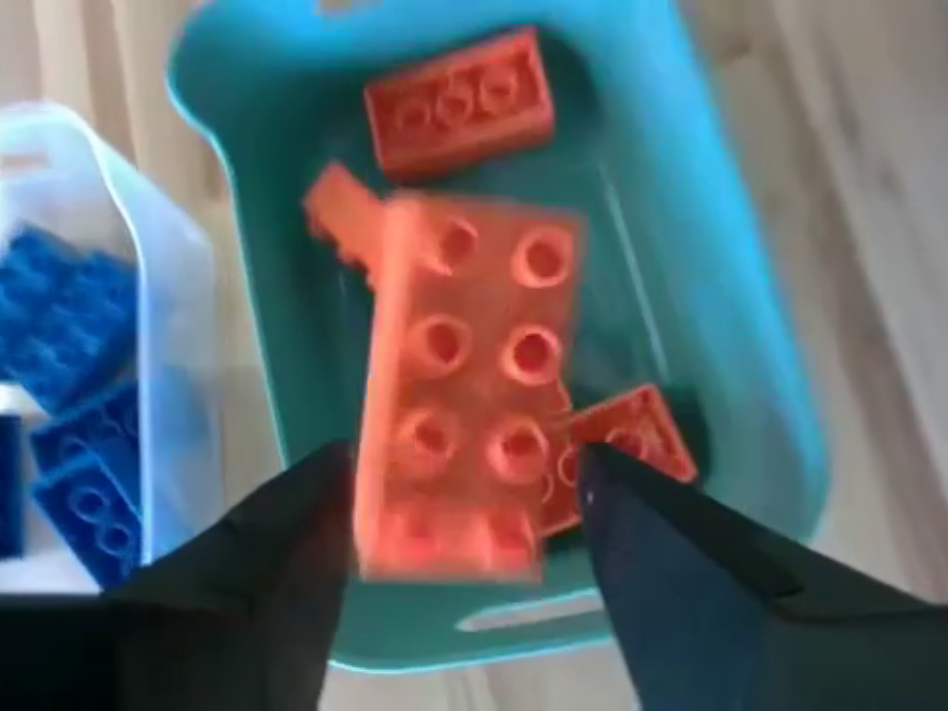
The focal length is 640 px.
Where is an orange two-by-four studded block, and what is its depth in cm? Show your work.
Pixel: (478, 257)
Opposite edges: (446, 578), (486, 203)
Size in the image = sqrt((486 - 446)^2 + (578 - 203)^2) = 377 px
True size: about 6.6 cm
Distance from the camera = focal length * true size / size in the image = 640 * 6.6 / 377 = 11.2 cm
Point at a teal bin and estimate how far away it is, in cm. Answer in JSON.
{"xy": [684, 328], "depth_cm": 22.2}
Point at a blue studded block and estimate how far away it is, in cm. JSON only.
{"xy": [34, 265], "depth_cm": 26.6}
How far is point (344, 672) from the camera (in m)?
0.24
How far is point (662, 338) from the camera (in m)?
0.22
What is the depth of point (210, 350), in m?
0.26
